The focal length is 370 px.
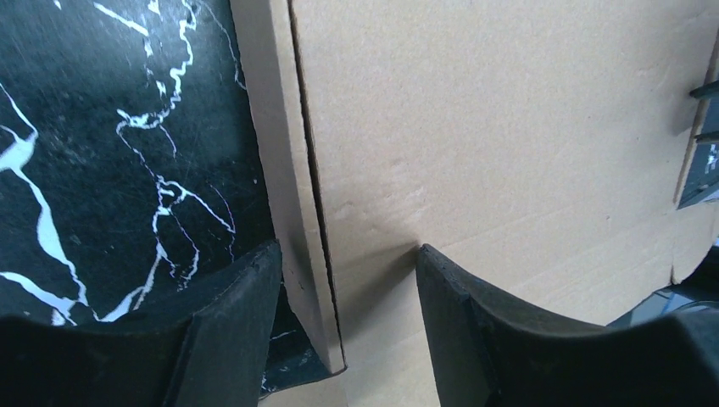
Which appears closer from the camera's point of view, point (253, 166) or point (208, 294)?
point (208, 294)

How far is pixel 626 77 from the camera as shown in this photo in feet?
0.59

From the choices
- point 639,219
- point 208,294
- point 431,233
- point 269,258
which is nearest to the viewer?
point 208,294

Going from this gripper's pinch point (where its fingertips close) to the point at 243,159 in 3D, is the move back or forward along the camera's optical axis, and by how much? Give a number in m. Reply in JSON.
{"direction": "forward", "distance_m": 0.018}

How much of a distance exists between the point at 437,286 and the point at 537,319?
4.2cm

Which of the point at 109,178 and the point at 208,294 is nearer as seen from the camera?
the point at 208,294

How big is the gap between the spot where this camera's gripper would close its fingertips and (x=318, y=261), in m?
0.02

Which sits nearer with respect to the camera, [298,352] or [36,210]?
[36,210]

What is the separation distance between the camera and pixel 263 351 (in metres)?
0.12

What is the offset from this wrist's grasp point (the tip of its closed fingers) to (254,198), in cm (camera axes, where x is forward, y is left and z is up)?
(2.6, 4.5, 2.2)

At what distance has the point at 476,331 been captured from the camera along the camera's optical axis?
0.08 meters

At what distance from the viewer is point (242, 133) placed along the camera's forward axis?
16.4cm

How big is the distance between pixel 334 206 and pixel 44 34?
116 mm

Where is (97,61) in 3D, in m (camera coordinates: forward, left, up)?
(0.133, 0.094, 0.053)

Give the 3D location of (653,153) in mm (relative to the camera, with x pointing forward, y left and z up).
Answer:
(213, -177, 32)

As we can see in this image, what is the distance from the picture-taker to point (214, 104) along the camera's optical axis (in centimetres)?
15.5

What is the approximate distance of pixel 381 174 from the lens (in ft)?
0.43

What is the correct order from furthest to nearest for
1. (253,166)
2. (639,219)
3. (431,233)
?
(639,219), (253,166), (431,233)

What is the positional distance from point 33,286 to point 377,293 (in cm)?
13.8

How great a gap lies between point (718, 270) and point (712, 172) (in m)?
0.16

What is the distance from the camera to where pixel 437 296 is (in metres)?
0.11

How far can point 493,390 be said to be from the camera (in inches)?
2.70

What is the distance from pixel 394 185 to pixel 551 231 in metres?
0.10

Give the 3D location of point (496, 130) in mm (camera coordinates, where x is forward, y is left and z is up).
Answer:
(150, -59, 32)

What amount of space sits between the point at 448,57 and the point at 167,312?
0.12 meters

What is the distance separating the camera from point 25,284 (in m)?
0.14

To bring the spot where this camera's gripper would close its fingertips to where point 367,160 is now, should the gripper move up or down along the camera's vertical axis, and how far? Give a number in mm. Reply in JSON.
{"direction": "up", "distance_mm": 34}
